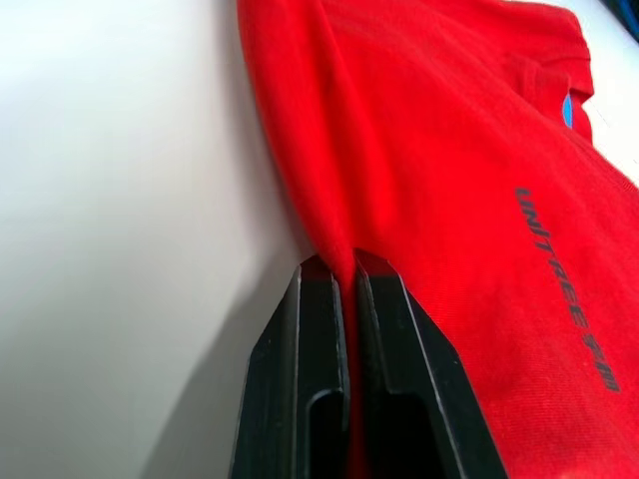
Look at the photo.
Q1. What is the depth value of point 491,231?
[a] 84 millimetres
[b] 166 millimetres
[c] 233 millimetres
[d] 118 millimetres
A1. [d]

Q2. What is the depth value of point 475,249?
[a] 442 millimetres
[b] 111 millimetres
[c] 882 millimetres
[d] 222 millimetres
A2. [b]

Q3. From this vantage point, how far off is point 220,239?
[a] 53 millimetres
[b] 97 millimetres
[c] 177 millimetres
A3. [b]

